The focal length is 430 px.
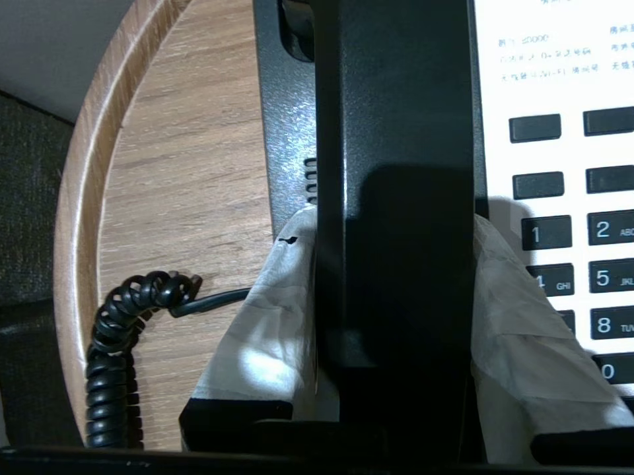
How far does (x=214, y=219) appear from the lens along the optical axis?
0.192m

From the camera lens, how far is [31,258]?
526 millimetres

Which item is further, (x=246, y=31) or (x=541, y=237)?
(x=246, y=31)

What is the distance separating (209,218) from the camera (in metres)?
0.192

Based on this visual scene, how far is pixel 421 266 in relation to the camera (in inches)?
4.21

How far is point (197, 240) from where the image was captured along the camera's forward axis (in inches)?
7.56

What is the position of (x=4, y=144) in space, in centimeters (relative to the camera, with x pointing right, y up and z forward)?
(-35.9, 10.8, 51.9)

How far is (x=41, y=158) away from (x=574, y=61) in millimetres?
615

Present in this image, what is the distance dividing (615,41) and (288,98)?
0.123 meters

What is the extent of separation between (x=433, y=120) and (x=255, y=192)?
10.2 cm

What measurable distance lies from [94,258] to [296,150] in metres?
0.103

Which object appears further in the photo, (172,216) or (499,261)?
(172,216)

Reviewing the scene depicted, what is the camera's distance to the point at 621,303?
5.57 inches

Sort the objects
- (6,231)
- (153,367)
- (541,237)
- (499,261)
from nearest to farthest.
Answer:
(499,261)
(541,237)
(153,367)
(6,231)

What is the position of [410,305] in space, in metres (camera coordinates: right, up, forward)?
(0.024, -0.017, 0.107)

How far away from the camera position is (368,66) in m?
0.108

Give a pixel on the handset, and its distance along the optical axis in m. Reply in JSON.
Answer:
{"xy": [397, 164], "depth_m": 0.108}

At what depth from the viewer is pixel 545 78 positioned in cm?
14.7
